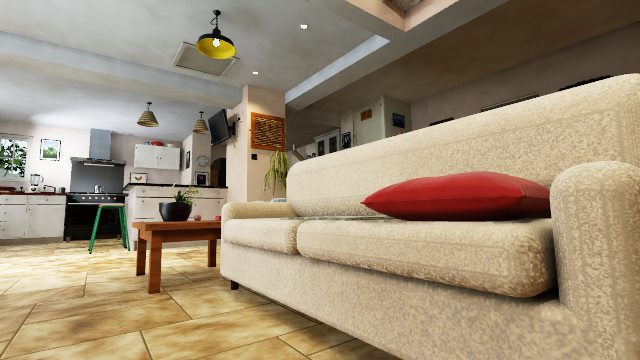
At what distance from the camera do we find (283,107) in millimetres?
4762

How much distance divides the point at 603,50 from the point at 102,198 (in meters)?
8.235

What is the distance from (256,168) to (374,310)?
372.5cm

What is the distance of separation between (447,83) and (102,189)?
23.354ft

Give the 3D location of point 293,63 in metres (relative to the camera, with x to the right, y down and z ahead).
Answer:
(-0.336, -1.478, 3.858)

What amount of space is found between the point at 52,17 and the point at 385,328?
393.3cm

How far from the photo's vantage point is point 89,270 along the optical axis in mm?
2673

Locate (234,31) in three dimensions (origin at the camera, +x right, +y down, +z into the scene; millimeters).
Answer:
(-889, -1544, 3162)

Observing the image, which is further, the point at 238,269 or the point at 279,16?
the point at 279,16

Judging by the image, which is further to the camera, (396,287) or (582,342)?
(396,287)

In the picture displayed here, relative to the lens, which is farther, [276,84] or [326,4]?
[276,84]

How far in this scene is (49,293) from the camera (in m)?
1.886

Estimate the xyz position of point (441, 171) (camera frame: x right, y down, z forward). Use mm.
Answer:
(495, -35, 1238)

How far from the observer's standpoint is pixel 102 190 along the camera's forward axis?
6.455m

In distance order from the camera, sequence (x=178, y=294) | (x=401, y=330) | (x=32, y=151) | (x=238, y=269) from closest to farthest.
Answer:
(x=401, y=330) < (x=238, y=269) < (x=178, y=294) < (x=32, y=151)

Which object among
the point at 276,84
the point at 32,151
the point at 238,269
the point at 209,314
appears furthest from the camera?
the point at 32,151

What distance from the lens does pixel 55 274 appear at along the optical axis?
2.516m

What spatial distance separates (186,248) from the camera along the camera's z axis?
169.89 inches

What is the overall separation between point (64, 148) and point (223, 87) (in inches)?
166.15

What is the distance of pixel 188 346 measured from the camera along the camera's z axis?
1089mm

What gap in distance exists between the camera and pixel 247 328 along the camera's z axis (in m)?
1.251

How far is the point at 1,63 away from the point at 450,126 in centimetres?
463.5

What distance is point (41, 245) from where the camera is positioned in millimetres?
5172
